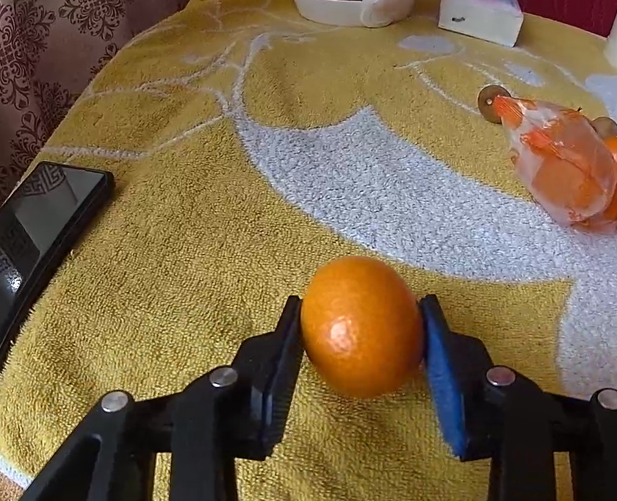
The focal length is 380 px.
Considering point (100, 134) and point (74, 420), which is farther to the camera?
point (100, 134)

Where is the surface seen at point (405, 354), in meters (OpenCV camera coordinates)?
(0.026, 0.029, 0.098)

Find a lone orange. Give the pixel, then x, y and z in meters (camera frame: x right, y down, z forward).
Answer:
(363, 326), at (0.014, 0.020, 0.096)

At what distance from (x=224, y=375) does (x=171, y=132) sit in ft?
0.621

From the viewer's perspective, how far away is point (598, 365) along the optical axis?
4.79 inches

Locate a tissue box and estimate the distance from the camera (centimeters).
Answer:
(479,11), 30.5 centimeters

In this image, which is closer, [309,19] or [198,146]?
[198,146]

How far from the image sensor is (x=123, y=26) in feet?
1.629

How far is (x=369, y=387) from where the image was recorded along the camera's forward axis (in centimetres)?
9.9

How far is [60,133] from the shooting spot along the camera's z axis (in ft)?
0.741

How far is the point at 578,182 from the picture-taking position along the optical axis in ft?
0.408

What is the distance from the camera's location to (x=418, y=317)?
0.345ft

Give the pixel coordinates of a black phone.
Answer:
(12, 259)

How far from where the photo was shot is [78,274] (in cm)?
15.3

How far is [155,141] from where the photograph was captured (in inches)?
8.71

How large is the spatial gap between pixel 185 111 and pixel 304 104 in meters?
0.084

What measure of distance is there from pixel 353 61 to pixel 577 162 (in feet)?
0.663

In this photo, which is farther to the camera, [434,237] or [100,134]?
[100,134]

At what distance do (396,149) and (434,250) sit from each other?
0.075 meters

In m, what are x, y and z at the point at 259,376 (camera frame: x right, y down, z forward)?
(-0.012, 0.029, 0.082)
